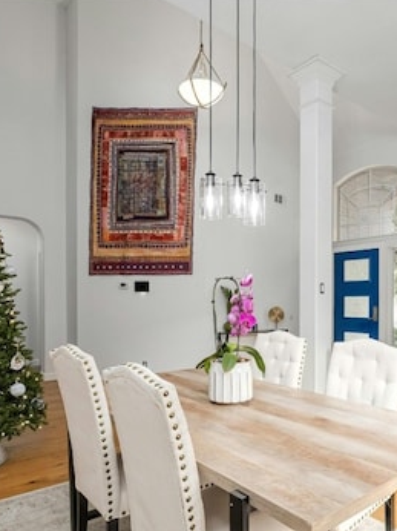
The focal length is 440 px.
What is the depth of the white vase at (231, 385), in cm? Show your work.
Opposite edges: (208, 382), (253, 382)
Actual size ≈ 19.7 cm
Size in pixels = 253 − 208 = 45 px
Depth = focal length × actual size ÷ size in pixels = 440 × 19.7 ÷ 45 = 192.6 cm
